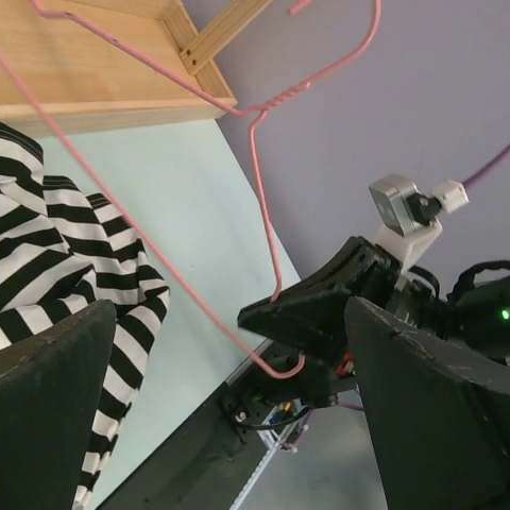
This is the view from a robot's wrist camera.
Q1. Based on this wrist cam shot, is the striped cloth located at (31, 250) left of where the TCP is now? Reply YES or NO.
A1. YES

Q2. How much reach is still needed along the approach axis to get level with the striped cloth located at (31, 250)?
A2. Approximately 18.9 centimeters

